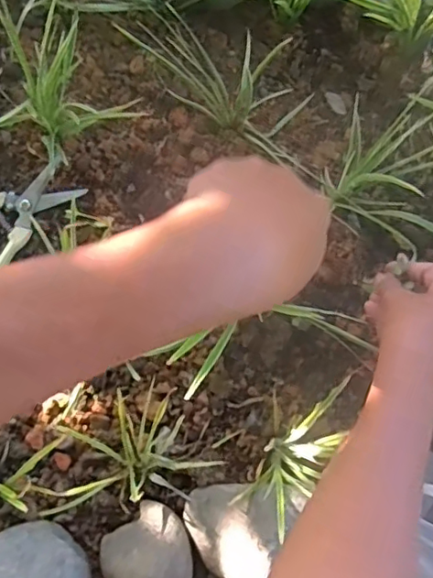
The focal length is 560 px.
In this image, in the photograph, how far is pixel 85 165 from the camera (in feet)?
2.040

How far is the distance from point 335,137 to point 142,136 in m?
0.225

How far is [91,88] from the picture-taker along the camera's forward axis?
0.646m

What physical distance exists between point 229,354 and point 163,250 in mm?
360

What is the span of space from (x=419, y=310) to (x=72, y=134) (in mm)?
403

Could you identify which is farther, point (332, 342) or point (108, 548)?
point (332, 342)

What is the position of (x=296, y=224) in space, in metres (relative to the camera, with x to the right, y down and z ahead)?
(0.039, -0.032, 0.279)

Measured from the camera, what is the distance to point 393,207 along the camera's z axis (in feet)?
2.064

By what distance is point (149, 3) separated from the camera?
65.3 centimetres

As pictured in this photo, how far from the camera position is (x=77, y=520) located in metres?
0.552

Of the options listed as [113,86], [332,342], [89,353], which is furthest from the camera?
[113,86]

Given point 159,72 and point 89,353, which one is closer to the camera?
point 89,353

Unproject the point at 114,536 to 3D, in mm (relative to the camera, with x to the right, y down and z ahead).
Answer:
(-96, 231, 539)

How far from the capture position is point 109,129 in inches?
24.99

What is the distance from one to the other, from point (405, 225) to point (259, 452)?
0.287 metres

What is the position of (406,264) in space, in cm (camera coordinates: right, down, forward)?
(16.9, -2.3, 51.5)

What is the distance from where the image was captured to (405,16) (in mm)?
636

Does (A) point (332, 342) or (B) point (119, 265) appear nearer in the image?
(B) point (119, 265)

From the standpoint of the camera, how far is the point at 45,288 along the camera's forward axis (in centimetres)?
22.2

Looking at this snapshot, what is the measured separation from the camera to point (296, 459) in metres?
0.540

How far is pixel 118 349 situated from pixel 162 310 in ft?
0.080

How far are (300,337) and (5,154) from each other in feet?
1.258

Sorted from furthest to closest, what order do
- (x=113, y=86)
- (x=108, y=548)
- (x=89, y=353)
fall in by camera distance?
(x=113, y=86) → (x=108, y=548) → (x=89, y=353)
